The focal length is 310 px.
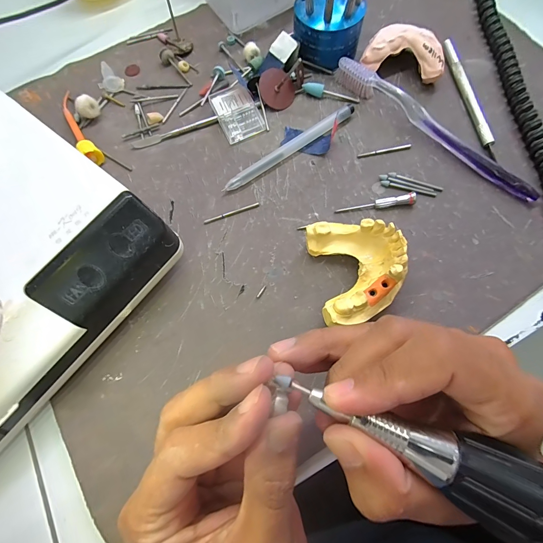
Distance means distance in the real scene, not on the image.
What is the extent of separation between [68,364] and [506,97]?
0.383 m

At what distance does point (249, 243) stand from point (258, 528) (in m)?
0.165

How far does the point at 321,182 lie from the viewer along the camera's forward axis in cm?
24.8

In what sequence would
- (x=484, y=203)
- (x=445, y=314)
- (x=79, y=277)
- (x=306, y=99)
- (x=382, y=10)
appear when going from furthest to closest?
(x=382, y=10), (x=306, y=99), (x=484, y=203), (x=445, y=314), (x=79, y=277)

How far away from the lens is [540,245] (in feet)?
0.739

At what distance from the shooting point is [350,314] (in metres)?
0.188

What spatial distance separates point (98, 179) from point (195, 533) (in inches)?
6.98

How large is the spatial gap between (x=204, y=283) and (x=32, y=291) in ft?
0.321

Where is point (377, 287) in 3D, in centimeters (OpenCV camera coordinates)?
(6.6, 1.0, 19.4)

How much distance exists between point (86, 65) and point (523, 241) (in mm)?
404

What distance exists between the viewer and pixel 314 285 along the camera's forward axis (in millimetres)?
221

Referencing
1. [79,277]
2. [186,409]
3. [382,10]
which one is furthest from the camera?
[382,10]

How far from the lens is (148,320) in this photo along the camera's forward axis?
0.216 metres

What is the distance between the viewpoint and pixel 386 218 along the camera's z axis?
0.236 meters

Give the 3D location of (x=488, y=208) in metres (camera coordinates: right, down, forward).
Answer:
(0.163, -0.047, 0.236)

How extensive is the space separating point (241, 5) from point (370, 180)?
0.647 ft

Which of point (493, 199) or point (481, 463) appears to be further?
point (493, 199)

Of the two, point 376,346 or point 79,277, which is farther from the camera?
point 79,277

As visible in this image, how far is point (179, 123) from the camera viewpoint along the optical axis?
0.271 meters

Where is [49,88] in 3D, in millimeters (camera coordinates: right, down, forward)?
(-205, -169, 291)

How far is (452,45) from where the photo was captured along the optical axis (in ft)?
0.919

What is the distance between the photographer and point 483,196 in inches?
9.45

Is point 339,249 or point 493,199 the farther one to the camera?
point 493,199
